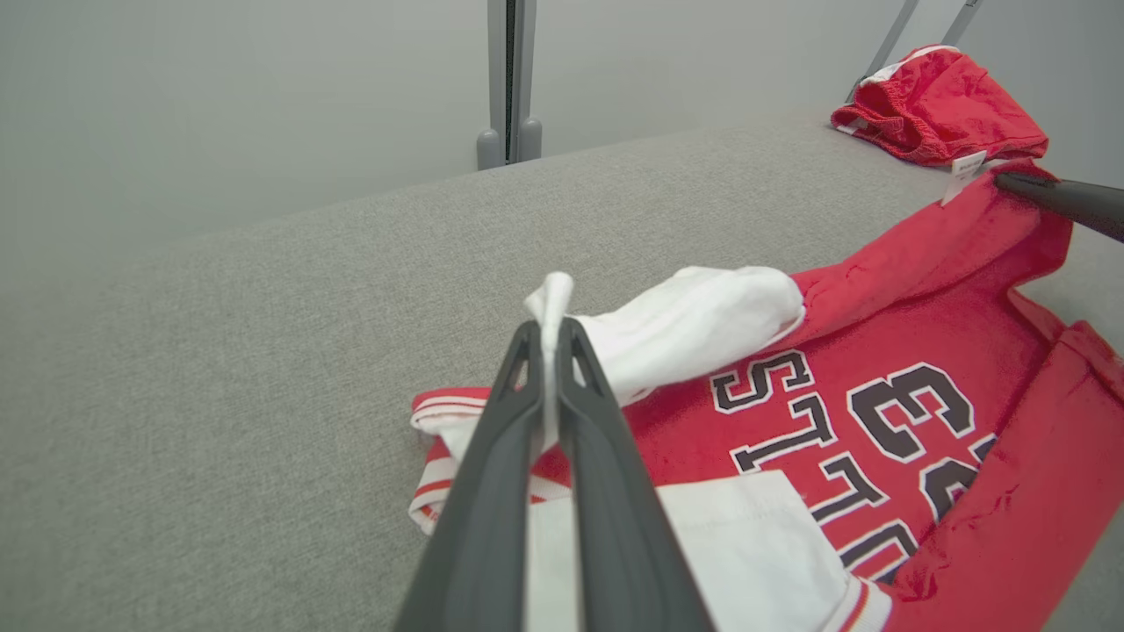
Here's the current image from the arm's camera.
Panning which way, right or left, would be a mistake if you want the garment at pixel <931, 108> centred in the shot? left
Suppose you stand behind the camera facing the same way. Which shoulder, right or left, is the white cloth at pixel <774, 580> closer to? right
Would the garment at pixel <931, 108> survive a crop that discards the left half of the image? yes
